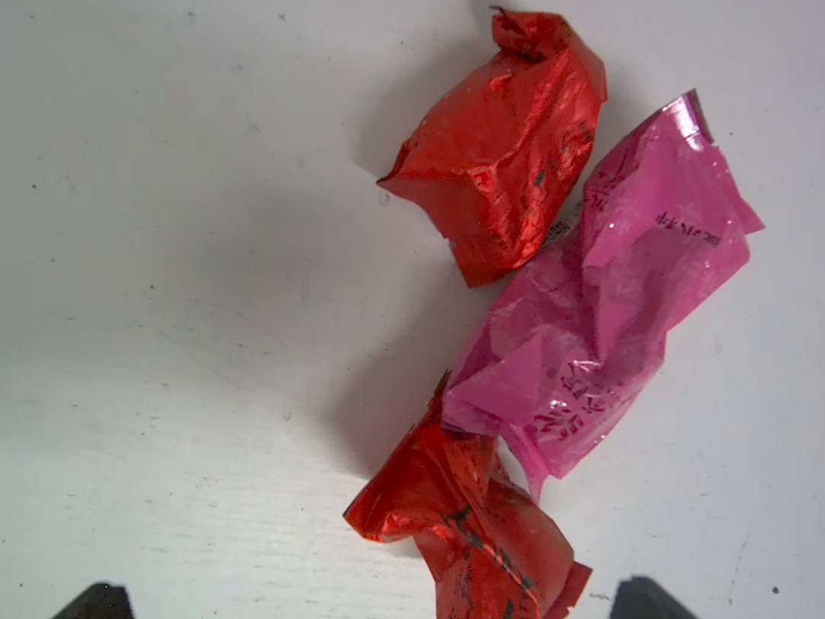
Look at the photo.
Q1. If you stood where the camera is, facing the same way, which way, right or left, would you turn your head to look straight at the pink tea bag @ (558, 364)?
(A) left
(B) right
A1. (B)

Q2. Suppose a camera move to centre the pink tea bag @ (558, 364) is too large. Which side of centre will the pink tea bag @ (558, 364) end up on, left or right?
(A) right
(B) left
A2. (B)

